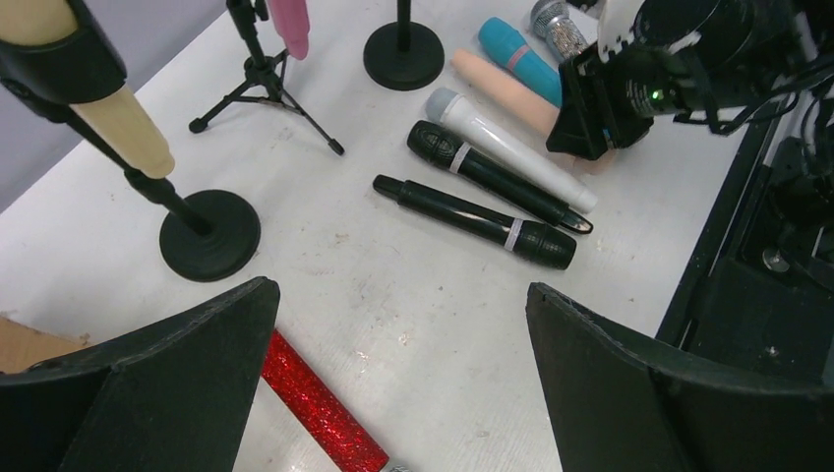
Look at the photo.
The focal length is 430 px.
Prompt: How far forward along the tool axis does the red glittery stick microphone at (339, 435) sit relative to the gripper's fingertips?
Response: 25 millimetres.

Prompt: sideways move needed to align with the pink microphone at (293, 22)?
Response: 105 millimetres left.

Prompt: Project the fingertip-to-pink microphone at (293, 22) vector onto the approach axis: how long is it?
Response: 303 millimetres.

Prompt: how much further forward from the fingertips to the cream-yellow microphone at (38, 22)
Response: 115 millimetres.

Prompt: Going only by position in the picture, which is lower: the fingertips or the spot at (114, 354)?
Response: The spot at (114, 354).

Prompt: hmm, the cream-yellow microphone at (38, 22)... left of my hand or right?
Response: Left.

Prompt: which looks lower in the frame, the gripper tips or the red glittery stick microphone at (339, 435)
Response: The red glittery stick microphone at (339, 435).

